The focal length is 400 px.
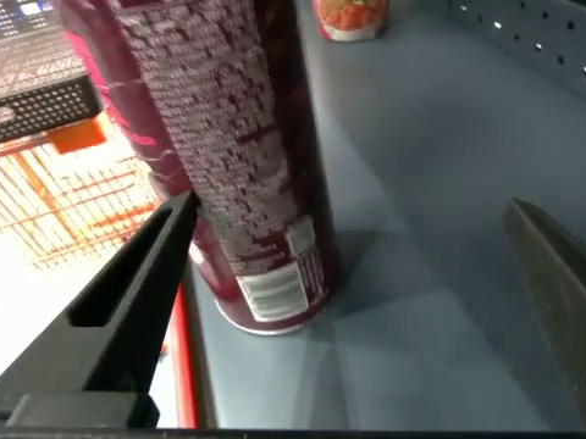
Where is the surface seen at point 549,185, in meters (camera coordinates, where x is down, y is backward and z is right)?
(-0.021, -0.238, 0.158)

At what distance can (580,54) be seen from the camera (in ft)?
0.954

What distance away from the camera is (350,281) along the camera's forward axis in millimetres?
220

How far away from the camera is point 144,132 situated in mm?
119

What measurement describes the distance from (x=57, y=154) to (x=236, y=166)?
2.354 feet

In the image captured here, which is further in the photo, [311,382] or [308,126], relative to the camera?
[311,382]

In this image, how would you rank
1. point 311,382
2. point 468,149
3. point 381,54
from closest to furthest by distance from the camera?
point 311,382, point 468,149, point 381,54

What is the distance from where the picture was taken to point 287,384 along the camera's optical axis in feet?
0.626

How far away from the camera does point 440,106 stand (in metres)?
0.315

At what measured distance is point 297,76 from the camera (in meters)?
0.118

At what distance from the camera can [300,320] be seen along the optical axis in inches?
7.73

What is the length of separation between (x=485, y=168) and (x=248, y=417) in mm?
205

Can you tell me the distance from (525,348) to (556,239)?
107 mm

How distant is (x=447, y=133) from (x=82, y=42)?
0.250 m

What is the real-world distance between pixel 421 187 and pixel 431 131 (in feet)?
0.205

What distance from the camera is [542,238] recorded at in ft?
0.311

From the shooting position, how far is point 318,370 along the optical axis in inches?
7.60

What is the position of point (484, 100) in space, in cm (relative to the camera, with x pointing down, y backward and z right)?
(-9.6, -31.2, 15.3)

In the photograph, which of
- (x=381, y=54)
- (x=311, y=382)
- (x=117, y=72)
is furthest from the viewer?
(x=381, y=54)

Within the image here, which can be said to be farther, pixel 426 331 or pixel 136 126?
pixel 426 331

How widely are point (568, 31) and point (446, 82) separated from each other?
0.314 feet

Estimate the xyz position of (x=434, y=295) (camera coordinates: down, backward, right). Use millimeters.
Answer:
(40, -205, 73)

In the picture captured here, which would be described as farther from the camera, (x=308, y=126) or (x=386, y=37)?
(x=386, y=37)
